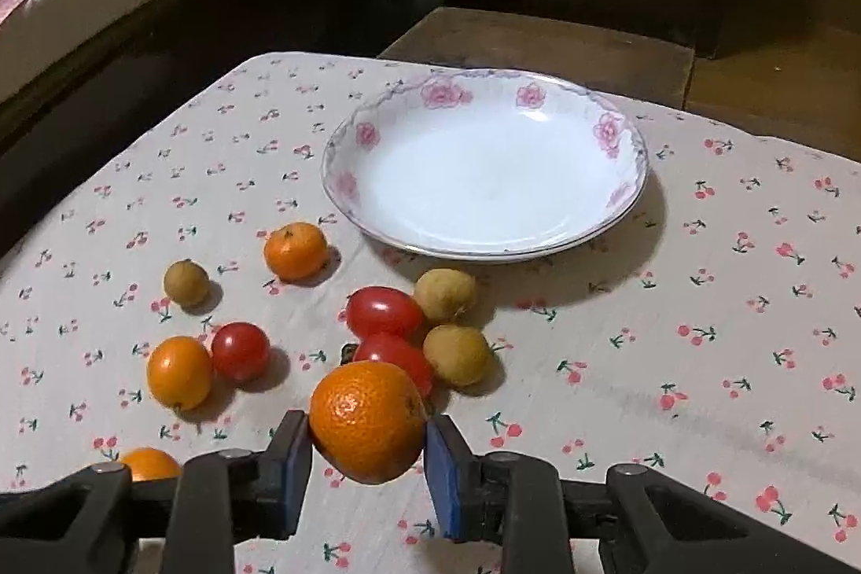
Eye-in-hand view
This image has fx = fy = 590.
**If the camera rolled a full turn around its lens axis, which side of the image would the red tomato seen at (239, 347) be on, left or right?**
left

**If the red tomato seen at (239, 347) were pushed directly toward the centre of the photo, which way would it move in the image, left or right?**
right

